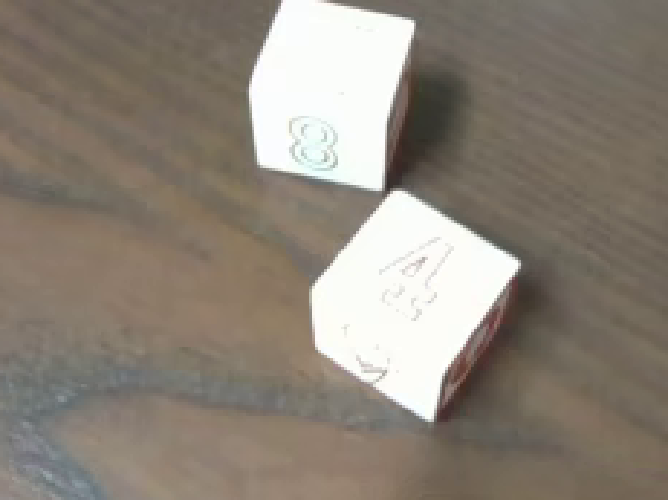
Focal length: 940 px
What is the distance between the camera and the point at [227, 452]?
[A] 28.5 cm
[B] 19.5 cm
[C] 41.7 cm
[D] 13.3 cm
B
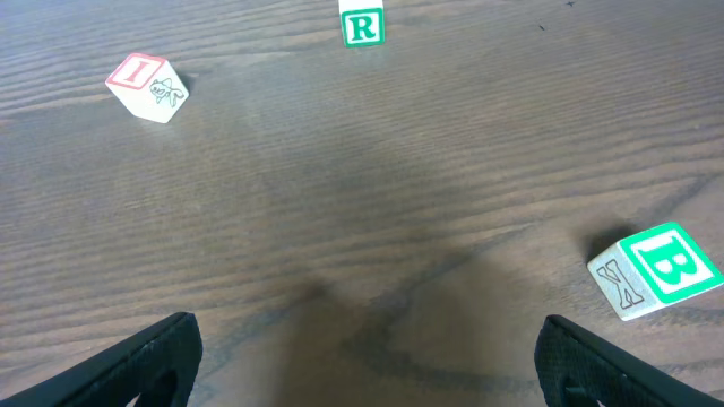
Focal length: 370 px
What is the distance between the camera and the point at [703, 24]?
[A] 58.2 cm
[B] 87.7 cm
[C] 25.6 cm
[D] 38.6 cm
C
